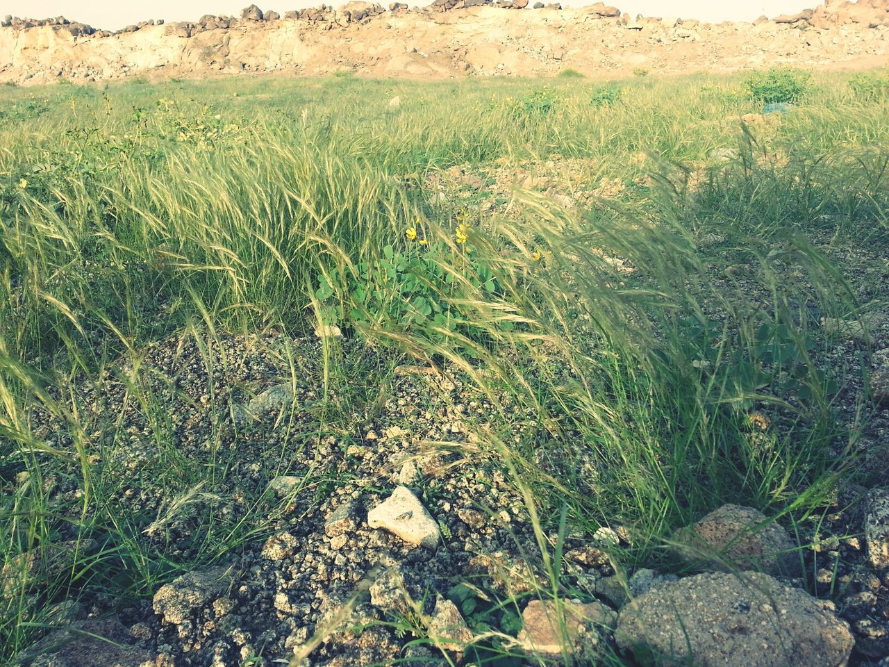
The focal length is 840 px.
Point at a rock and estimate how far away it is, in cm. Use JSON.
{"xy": [738, 542], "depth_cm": 77.1}
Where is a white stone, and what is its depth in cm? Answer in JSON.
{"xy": [405, 520], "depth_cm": 85.3}
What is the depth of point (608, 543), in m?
0.82
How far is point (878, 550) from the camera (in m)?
0.76
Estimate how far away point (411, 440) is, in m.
0.99
